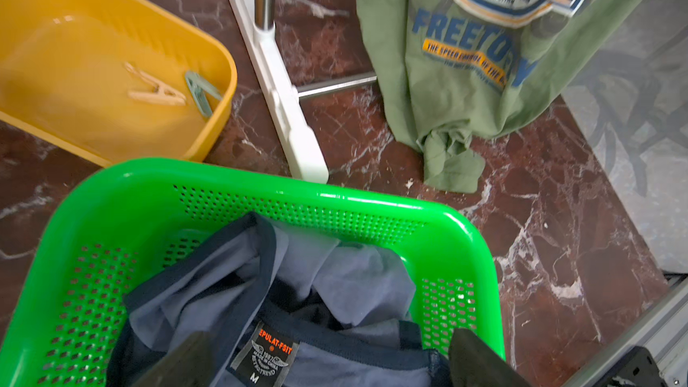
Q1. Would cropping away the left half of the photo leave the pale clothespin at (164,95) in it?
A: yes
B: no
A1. B

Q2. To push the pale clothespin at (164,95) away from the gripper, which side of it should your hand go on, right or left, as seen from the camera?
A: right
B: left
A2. A

